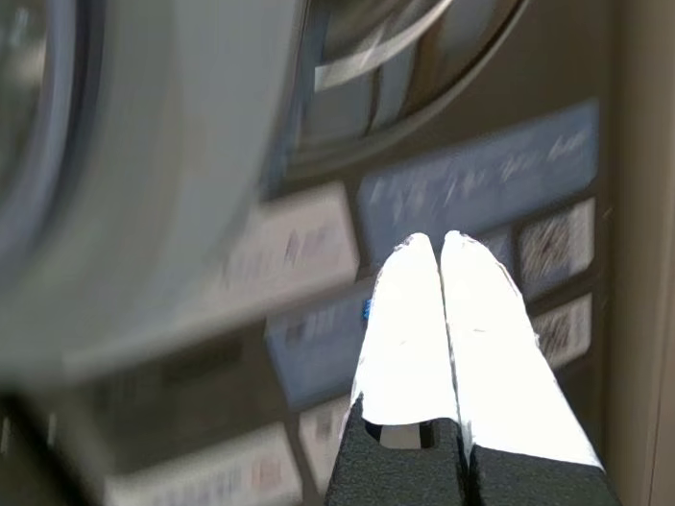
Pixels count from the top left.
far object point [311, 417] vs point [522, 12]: point [311, 417]
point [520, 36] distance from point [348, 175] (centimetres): 21
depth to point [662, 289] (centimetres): 83
